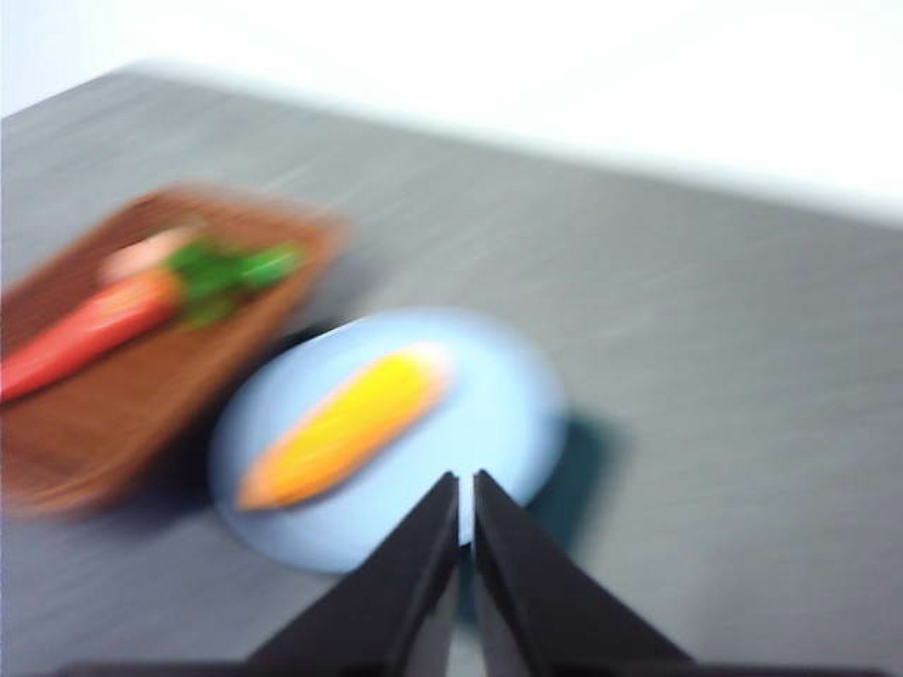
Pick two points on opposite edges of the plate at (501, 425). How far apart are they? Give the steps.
Real span ≈ 24.9 cm
Edge pixels: (214, 498), (547, 371)
Span in the image = sqrt((547 - 214)^2 + (498 - 371)^2) = 356 px
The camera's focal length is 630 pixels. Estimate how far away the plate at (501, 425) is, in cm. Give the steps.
Distance from the camera = focal length * real span / span in the image = 630 * 24.9 / 356 = 44.1 cm
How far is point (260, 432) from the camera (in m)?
0.408
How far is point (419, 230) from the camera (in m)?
0.636
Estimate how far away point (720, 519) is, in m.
0.393
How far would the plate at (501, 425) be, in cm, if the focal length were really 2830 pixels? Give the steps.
Distance from the camera = focal length * real span / span in the image = 2830 * 24.9 / 356 = 197.9 cm
